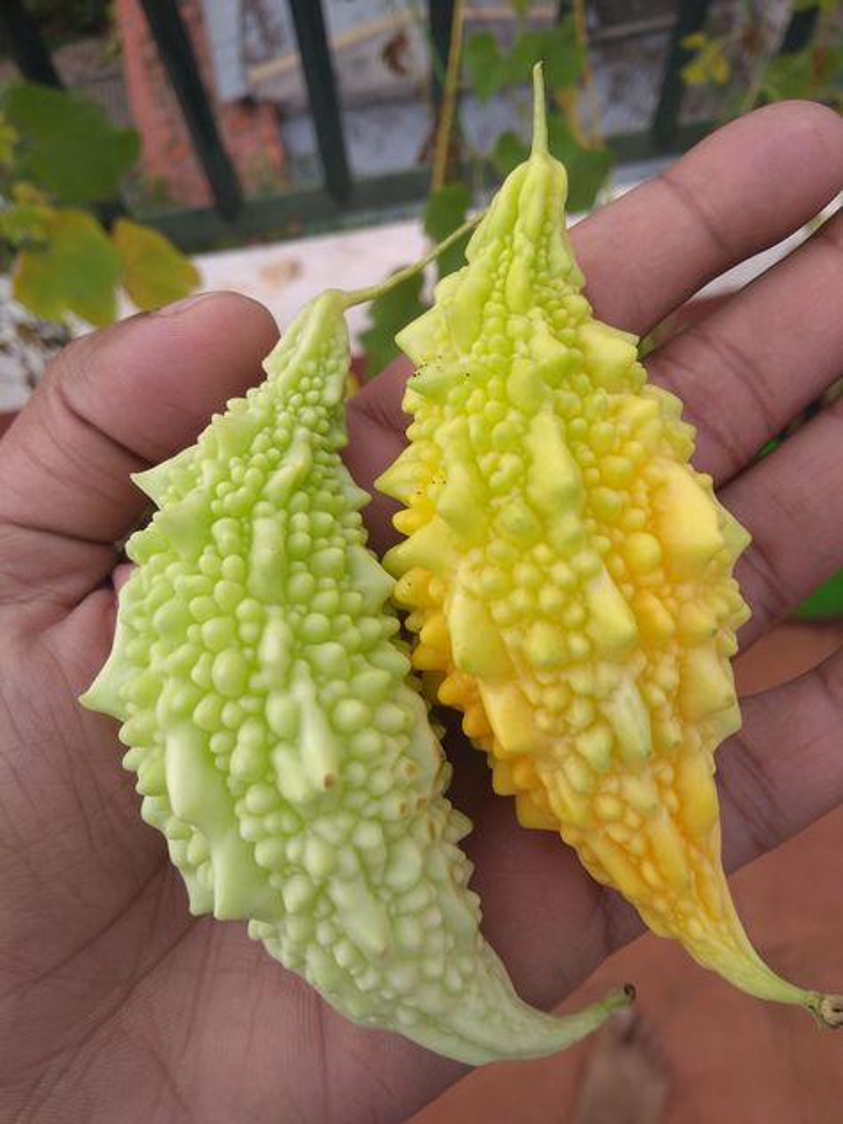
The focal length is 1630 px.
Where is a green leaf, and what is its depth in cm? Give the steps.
Position in the image: (70, 271)
Endpoints: (56, 321), (84, 212)
Span in pixels = √((84 − 56)² + (321 − 212)²) = 113 px
Real span ≈ 4.0 cm
Distance = focal length × real span ÷ span in pixels = 1630 × 4.0 ÷ 113 = 57.7 cm
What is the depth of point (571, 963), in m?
0.465
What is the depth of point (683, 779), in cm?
37.9
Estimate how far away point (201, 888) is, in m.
0.374
